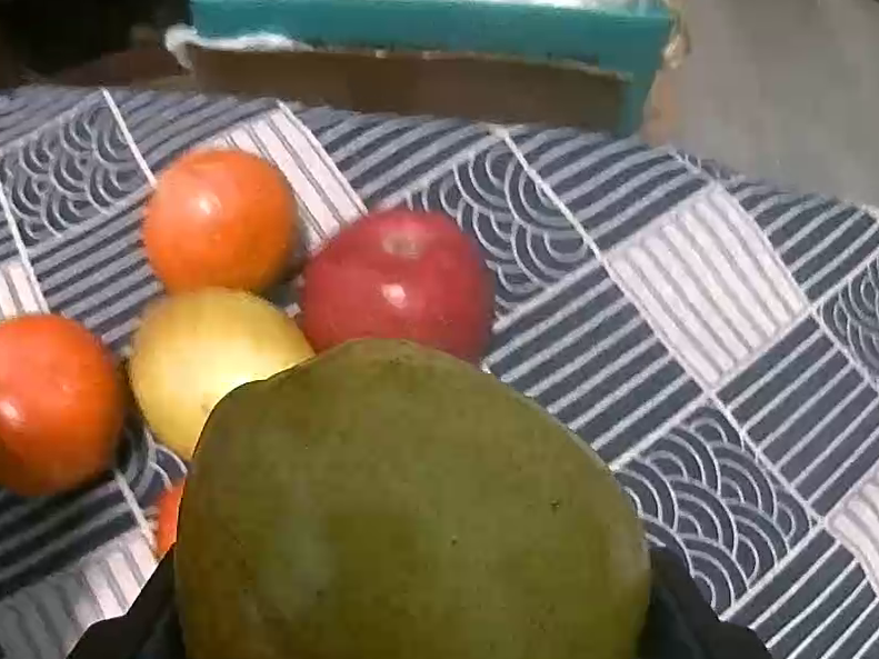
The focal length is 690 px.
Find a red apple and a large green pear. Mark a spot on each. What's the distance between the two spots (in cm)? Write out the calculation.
Red apple: pixel (399, 276), depth ≈ 22.0 cm
Large green pear: pixel (411, 577), depth ≈ 7.5 cm
Offset in the image plane ≈ 5.6 cm
Depth offset = 22.0 − 7.5 = 14.5 cm
Total distance = √(offset in the image plane² + depth offset²) = √(5.6² + 14.5²) = 15.5 cm
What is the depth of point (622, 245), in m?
0.290
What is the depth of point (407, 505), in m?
0.077
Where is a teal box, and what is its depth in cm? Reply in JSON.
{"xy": [621, 40], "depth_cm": 42.9}
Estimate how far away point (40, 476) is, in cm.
20.8
